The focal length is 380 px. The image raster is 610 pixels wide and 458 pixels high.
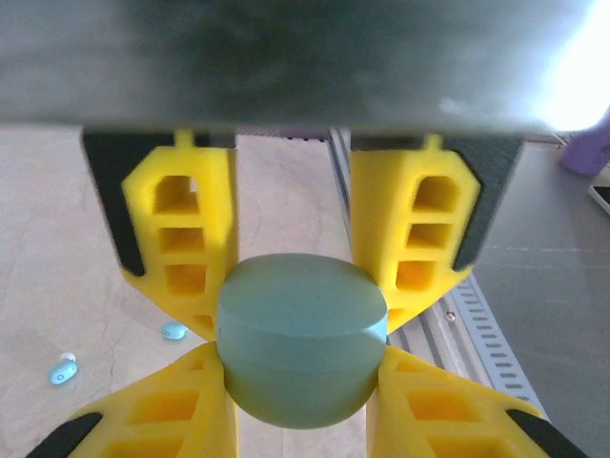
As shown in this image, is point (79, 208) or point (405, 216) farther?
point (79, 208)

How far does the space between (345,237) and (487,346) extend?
0.20m

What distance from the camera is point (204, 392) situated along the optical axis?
0.07m

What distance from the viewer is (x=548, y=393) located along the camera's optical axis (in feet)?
1.19

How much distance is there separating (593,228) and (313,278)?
655 mm

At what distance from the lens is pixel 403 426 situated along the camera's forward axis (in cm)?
5.8

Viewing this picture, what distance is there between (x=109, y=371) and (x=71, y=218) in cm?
21.9

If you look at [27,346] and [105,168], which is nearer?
[105,168]

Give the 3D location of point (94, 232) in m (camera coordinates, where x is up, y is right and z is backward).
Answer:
(-0.002, -0.243, -0.441)

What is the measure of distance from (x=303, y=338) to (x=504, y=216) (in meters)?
0.58

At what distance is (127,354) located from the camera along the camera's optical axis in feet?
1.10

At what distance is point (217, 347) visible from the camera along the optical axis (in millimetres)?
82

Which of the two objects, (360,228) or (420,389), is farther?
(360,228)

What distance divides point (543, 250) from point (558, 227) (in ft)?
0.24

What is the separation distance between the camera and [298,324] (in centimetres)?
7.2

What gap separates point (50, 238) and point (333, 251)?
331 mm

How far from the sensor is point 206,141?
0.245 feet

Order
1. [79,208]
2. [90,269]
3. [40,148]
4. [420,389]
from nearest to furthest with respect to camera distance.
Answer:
[420,389] → [90,269] → [79,208] → [40,148]

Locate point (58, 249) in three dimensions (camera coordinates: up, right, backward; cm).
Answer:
(-2.1, -26.9, -41.5)

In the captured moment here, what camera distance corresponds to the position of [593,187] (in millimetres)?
633

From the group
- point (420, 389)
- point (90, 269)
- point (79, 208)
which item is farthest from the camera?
point (79, 208)

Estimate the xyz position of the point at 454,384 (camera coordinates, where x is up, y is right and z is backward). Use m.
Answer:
(-0.029, 0.029, -0.069)

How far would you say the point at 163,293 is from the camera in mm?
94
